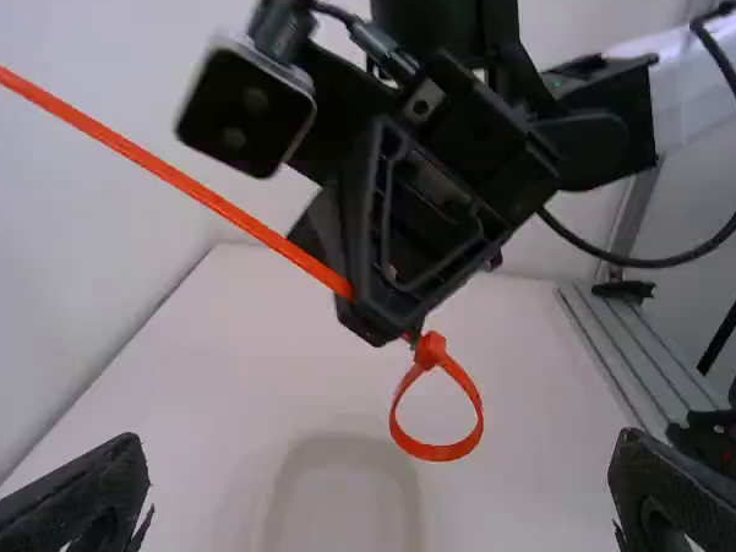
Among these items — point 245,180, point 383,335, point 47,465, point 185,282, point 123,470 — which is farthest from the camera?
point 245,180

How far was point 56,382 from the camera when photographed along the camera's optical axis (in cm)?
54.0

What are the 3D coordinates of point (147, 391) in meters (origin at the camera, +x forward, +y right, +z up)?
(0.577, -0.266, -0.139)

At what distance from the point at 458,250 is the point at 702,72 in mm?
193

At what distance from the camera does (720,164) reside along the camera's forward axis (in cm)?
82.3

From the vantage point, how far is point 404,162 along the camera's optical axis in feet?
0.562

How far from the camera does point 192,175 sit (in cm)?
86.0

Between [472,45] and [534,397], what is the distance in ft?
1.661

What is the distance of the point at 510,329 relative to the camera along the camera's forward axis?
0.778 meters

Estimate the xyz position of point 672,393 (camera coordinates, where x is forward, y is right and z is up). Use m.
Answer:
(0.611, 0.399, -0.154)

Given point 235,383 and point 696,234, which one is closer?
point 235,383

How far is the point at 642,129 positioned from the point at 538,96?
0.062 metres

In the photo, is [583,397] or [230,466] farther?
[583,397]

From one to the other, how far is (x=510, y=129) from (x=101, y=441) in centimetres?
51.9

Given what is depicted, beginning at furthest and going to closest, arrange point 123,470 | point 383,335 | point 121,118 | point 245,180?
point 245,180 > point 121,118 > point 383,335 > point 123,470

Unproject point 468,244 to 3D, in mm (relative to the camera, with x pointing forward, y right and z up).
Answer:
(165, 35, 11)

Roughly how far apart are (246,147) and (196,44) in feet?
2.437

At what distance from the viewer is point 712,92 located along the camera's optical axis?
0.251 meters

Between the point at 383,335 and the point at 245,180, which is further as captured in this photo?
the point at 245,180

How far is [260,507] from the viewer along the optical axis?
0.406 metres

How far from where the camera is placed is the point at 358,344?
70.5 cm

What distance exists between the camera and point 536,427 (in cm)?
57.5

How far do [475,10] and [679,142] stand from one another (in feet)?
0.433
